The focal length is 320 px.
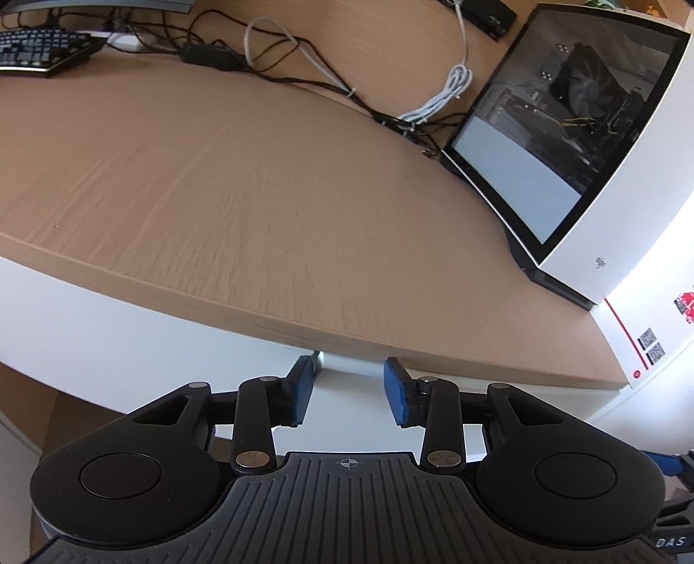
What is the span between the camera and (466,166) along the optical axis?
498mm

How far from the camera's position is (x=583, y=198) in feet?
0.921

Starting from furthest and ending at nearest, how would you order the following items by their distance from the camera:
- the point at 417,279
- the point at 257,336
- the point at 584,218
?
the point at 584,218
the point at 417,279
the point at 257,336

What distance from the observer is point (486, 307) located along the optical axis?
0.740 feet

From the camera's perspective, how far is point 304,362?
4.98 inches

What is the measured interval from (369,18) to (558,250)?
47.3cm

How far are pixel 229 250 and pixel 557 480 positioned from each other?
0.145 metres

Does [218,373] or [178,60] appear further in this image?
[178,60]

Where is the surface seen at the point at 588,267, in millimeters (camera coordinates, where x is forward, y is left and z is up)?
(333, -311, 31)

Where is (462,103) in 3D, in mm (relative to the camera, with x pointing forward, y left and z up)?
(536, -228, 371)

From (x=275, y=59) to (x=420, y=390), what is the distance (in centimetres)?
58.5

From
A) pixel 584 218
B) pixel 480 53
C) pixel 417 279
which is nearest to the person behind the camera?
pixel 417 279

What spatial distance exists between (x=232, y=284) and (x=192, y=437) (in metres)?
0.076

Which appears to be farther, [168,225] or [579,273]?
[579,273]

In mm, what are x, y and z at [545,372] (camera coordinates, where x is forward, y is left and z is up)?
(206, -149, -61)

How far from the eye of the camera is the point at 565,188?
0.307 meters

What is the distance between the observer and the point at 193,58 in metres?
0.386

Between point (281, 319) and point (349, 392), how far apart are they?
5.2 cm

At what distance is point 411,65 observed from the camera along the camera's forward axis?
1.581 ft

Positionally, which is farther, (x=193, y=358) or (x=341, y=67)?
(x=341, y=67)

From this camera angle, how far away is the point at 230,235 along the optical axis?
0.484 feet

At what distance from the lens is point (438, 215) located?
0.309 meters

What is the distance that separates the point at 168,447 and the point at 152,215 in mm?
115
